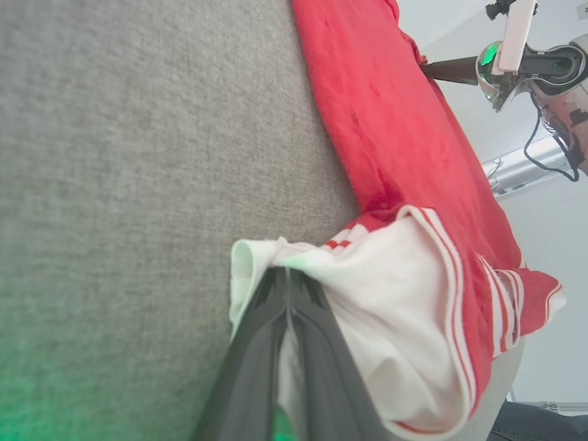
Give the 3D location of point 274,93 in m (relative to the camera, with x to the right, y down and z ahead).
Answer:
(-0.007, -0.042, 0.098)

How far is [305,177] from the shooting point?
4.08 inches

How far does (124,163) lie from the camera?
0.200 feet

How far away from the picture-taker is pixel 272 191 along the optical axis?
90mm

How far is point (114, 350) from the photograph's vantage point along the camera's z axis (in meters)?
0.056

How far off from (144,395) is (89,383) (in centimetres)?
1.1

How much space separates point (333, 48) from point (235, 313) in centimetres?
10.8

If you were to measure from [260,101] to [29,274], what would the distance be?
0.072m

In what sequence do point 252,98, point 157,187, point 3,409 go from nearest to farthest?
point 3,409
point 157,187
point 252,98

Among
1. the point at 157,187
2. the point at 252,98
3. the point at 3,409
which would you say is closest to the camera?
the point at 3,409

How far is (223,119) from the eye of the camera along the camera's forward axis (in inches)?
3.15

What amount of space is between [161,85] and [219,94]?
0.016 metres

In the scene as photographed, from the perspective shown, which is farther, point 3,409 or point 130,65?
point 130,65

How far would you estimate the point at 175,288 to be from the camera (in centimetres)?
6.5

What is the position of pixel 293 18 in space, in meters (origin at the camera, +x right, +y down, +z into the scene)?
(0.000, -0.081, 0.117)

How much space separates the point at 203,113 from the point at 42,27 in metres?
0.035

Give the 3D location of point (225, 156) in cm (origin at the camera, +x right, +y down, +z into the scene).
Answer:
(-1.8, -1.7, 7.9)

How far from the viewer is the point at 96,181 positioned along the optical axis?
57 millimetres

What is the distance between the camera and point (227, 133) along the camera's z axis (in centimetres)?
8.0

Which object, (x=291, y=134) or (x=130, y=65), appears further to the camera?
(x=291, y=134)

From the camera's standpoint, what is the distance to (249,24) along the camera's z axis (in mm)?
94

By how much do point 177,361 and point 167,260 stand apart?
0.84 inches

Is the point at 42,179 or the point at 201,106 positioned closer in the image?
the point at 42,179
